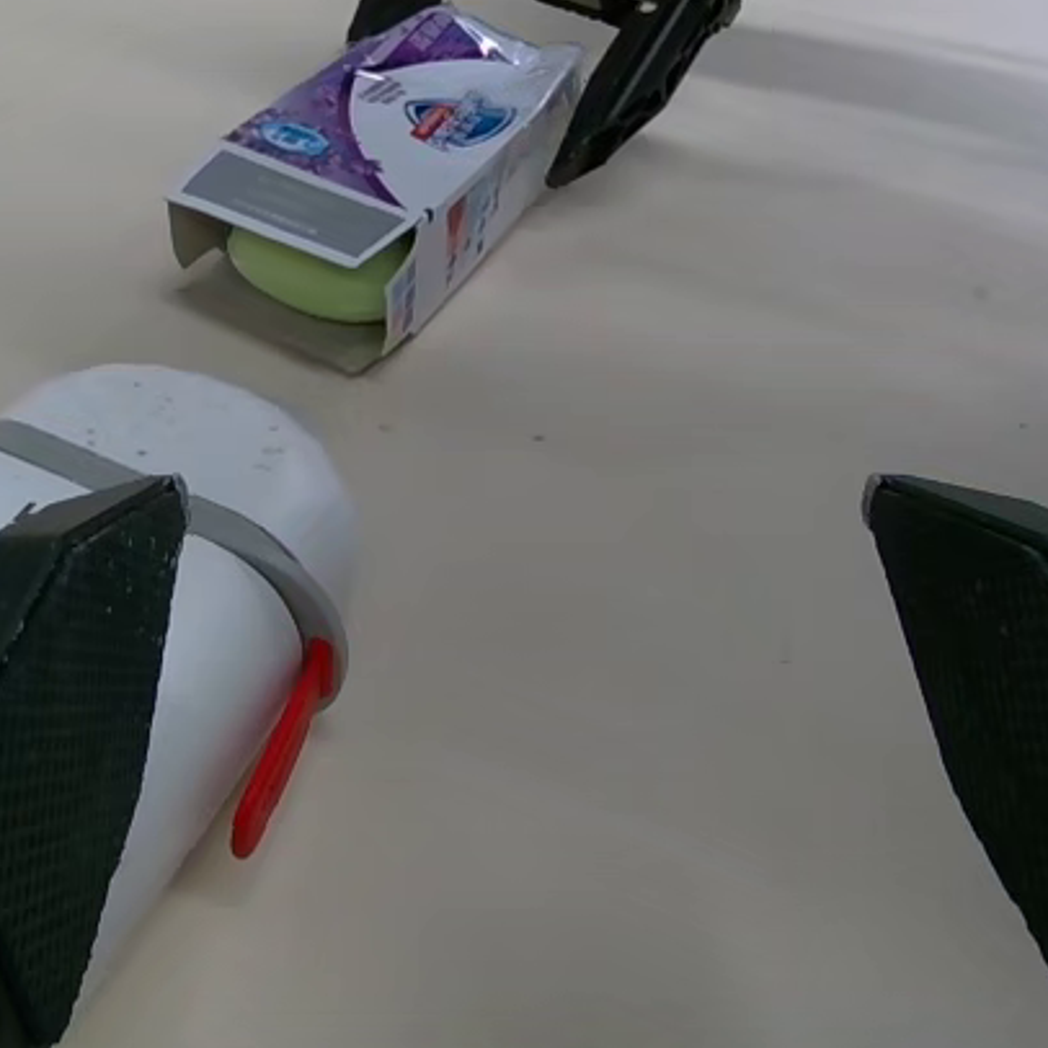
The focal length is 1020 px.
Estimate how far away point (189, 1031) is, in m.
0.123
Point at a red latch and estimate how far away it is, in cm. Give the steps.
Location: (313, 687)
Edges: (237, 856), (329, 643)
Span in the image = √((329 - 237)² + (856 - 643)²) = 232 px
Physical span ≈ 3.2 cm
Distance = focal length · physical span / span in the image = 1020 · 3.2 / 232 = 14.1 cm
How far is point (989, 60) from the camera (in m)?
0.426
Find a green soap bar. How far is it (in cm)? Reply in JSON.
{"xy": [334, 292], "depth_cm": 22.4}
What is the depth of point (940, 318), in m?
0.269
